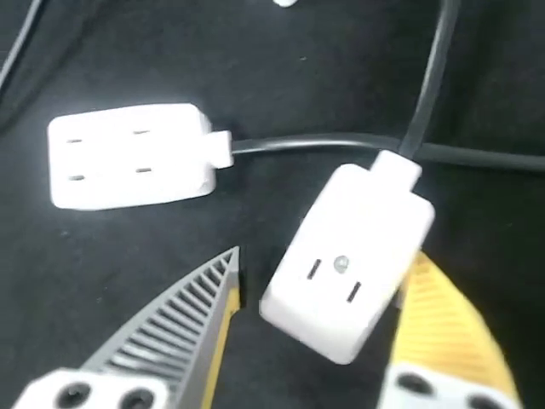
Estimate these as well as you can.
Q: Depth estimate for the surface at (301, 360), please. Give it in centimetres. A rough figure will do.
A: 12 cm
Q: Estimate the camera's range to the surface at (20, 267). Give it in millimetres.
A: 146 mm
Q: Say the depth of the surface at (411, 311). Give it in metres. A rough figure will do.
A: 0.09 m
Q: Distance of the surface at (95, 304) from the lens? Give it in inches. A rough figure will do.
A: 5 in
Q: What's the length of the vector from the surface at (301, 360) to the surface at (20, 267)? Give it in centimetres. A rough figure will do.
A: 11 cm
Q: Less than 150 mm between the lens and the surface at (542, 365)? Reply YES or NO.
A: YES
